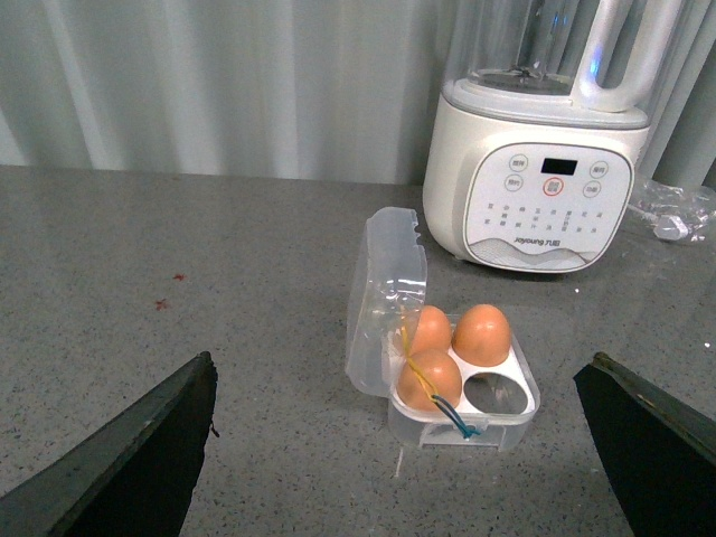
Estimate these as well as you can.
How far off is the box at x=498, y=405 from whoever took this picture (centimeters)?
It's 29.0 centimeters away.
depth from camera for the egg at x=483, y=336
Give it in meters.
Close to 0.308 meters.
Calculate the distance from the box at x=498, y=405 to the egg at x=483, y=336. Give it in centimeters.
The distance is about 4.7 centimeters.
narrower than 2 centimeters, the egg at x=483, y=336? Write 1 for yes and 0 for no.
0
